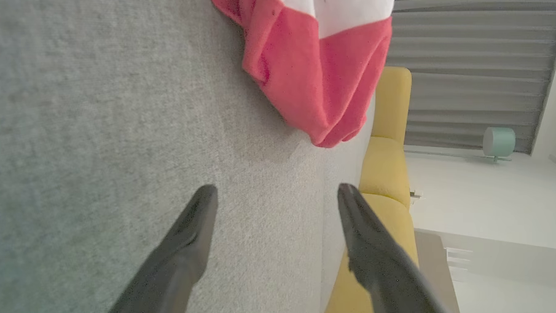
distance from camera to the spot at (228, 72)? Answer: 0.15 m
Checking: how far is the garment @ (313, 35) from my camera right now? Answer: 0.14 m
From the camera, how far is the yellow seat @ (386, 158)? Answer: 2.29 m
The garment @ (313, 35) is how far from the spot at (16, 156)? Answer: 0.12 m
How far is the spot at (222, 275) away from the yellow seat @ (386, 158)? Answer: 2.30 m
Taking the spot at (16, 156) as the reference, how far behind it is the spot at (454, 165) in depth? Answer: 2.96 m
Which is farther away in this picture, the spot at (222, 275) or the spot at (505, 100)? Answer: the spot at (505, 100)
